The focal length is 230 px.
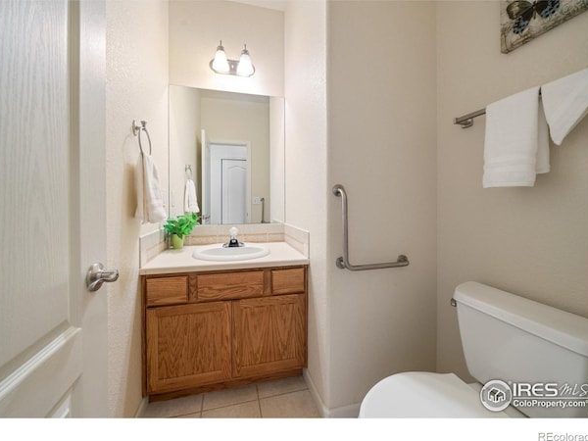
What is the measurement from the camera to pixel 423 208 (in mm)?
1312

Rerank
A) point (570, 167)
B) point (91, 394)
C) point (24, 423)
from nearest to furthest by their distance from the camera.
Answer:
point (24, 423) → point (91, 394) → point (570, 167)

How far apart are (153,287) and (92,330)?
712 millimetres

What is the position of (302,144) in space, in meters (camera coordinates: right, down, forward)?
(0.05, -0.49, 1.50)

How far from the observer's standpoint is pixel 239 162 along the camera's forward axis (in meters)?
1.94

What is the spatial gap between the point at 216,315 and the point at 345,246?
2.71 ft

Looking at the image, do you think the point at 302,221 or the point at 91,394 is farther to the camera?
the point at 302,221

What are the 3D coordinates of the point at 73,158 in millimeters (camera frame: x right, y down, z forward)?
(-490, -138, 500)

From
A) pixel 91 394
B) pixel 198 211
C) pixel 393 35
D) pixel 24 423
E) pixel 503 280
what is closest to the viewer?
pixel 24 423

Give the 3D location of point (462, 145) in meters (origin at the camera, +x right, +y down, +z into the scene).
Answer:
(0.84, -0.38, 1.19)

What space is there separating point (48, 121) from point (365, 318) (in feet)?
4.43

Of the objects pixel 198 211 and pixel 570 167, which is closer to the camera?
pixel 570 167

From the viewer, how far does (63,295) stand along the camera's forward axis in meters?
0.47

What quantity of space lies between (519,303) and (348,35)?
1366 mm

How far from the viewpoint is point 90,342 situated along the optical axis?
21.8 inches

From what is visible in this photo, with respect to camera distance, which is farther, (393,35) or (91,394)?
(393,35)

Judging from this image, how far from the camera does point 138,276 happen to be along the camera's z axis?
1194mm

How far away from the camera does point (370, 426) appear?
0.39m

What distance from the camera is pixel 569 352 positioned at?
0.68 m

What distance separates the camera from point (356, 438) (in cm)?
37

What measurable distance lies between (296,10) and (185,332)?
2187 millimetres

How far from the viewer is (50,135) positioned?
436mm

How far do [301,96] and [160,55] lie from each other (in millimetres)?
978
